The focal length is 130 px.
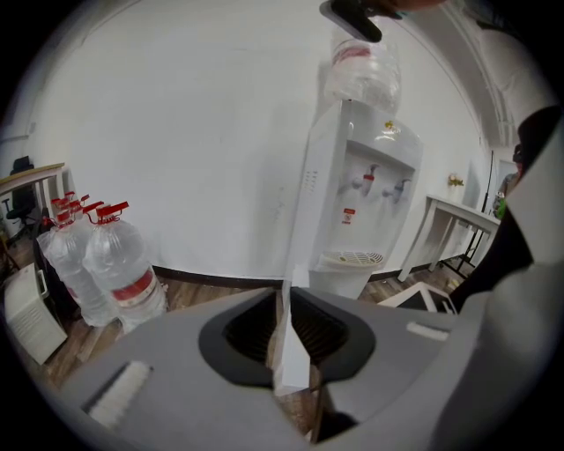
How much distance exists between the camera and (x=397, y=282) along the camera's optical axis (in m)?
0.86

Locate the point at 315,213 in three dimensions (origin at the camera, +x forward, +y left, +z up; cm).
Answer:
(34.4, -8.3, 2.9)

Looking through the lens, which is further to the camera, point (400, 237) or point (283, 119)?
point (400, 237)

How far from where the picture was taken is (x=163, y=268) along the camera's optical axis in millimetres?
588

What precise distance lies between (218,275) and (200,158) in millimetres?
585

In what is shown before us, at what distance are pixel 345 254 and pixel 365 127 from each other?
331mm

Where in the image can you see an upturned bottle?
(361, 70)

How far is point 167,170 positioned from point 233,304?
0.65 meters

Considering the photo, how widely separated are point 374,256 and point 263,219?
44.8 centimetres

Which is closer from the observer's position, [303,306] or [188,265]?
[303,306]

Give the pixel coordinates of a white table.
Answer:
[461, 210]

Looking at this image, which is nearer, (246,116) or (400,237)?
(246,116)

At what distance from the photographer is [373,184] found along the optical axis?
308 millimetres

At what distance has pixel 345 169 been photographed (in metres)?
0.28

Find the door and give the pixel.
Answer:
(292, 352)

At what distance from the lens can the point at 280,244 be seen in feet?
2.08

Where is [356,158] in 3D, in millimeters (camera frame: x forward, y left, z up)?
(270, -171, 155)

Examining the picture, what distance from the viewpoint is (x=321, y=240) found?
0.32m

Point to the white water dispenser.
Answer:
(361, 194)

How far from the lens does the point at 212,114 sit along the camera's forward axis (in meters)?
0.39

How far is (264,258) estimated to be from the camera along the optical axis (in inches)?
25.70
